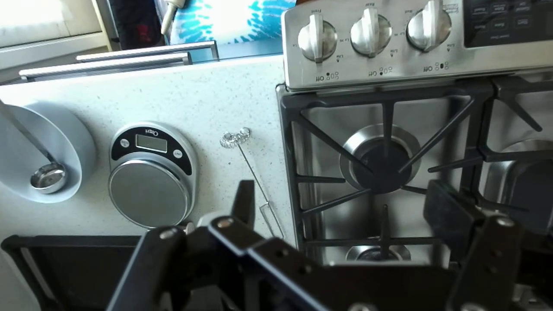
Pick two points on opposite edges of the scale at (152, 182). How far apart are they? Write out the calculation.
True size ≈ 14.4 cm
Opposite edges: (111, 173), (198, 176)
Apparent size = √((198 − 111)² + (176 − 173)²) = 87 px
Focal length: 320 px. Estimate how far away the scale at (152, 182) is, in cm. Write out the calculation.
Depth = focal length × true size / apparent size = 320 × 14.4 / 87 = 53.0 cm
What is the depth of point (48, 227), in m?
0.65
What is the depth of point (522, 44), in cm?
39.8
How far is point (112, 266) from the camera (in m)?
0.65
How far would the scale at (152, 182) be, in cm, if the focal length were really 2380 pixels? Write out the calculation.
Depth = focal length × true size / apparent size = 2380 × 14.4 / 87 = 393.9 cm
